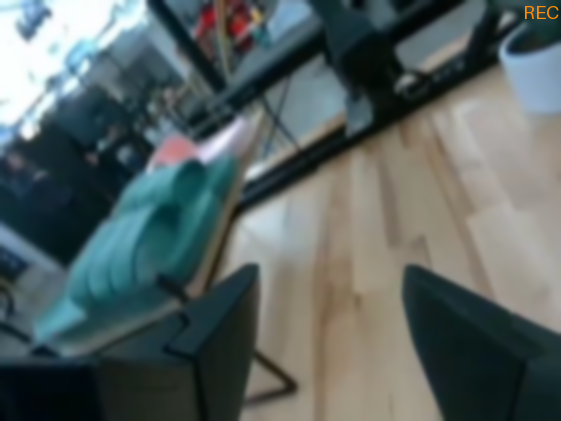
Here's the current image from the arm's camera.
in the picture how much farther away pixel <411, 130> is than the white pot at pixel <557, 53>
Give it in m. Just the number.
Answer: 0.209
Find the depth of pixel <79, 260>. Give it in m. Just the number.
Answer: 0.353
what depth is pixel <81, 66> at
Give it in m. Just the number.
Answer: 4.477
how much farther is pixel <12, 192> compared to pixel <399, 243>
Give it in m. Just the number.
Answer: 4.143
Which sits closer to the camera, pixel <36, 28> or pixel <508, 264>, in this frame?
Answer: pixel <508, 264>
